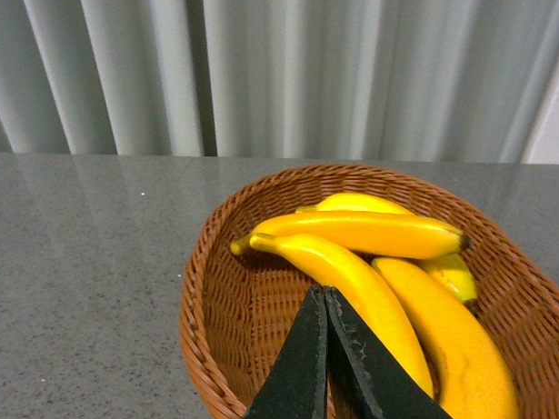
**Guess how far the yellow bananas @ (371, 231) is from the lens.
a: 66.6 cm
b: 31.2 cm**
b

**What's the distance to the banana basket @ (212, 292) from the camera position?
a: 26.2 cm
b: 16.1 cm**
a

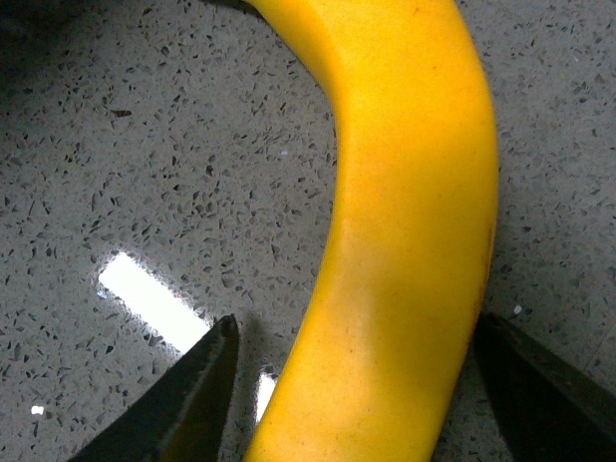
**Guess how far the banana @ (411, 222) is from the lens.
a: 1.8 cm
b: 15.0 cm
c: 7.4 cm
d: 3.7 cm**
c

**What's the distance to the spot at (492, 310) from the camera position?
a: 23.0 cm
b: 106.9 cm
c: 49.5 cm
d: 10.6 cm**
d

